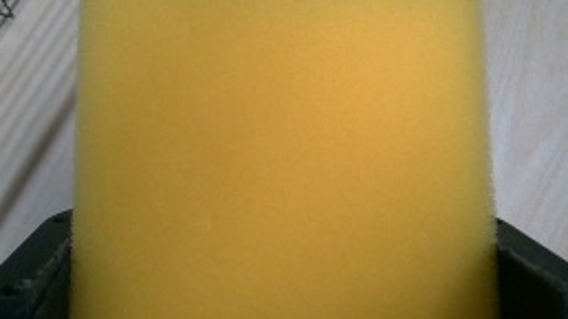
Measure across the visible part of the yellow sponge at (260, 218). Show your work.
Physical span ≈ 6.5 cm
Endpoints: (75, 218), (489, 218)
Span in pixels = 489 - 75 = 414 px
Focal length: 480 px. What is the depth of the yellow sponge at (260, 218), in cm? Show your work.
Depth = focal length · physical span / span in pixels = 480 · 6.5 / 414 = 7.5 cm
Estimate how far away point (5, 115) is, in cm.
16.3
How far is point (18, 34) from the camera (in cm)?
16.8
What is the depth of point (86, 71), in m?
0.075
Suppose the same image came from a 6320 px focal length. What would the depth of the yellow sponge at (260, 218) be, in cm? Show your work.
Depth = focal length · physical span / span in pixels = 6320 · 6.5 / 414 = 99.2 cm
